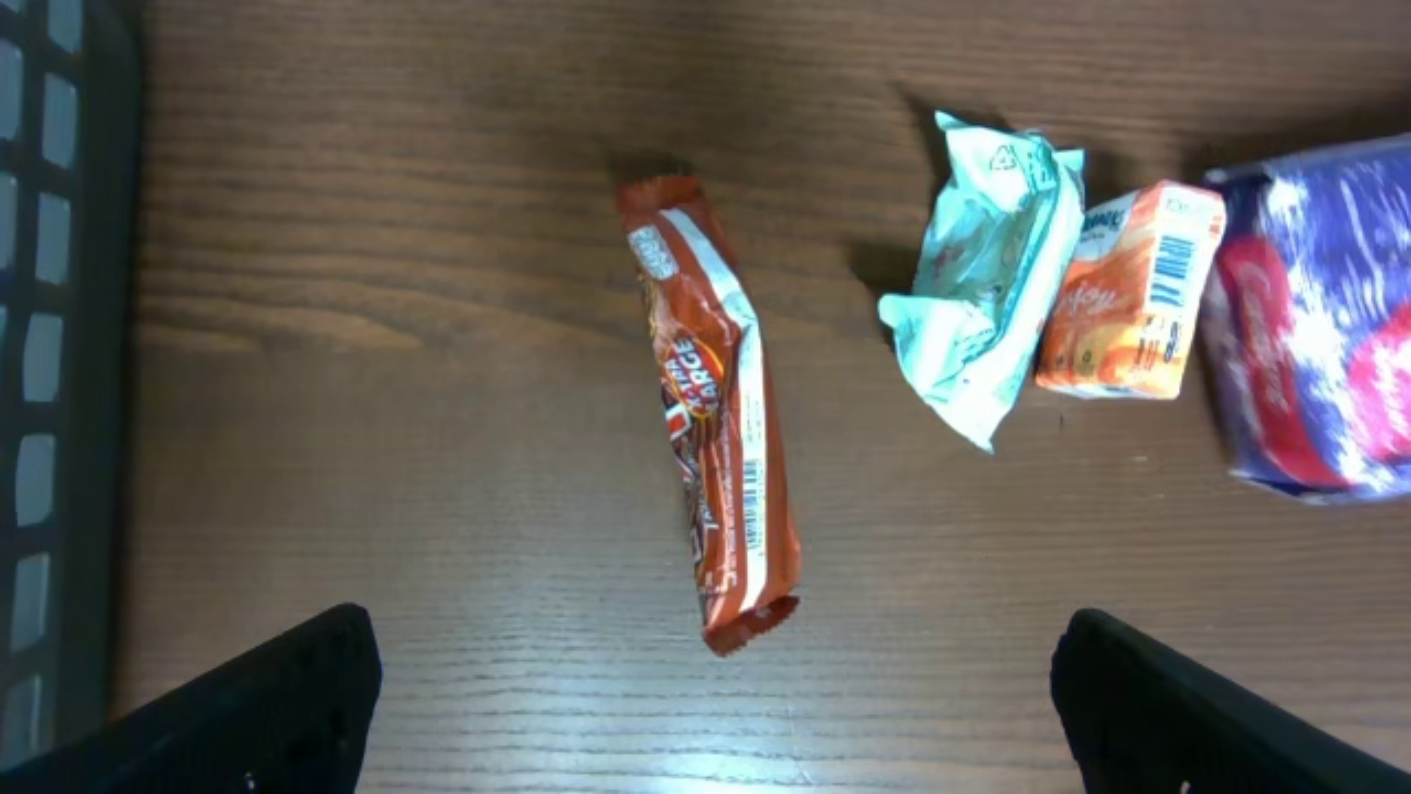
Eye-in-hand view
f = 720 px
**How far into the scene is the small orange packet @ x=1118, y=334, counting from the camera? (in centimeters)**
24.8

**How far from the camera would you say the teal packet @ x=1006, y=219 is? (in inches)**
10.2

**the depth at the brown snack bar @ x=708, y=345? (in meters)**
0.258

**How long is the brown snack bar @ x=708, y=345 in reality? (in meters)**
0.166

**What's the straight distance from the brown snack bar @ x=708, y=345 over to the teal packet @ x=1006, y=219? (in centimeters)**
11.7

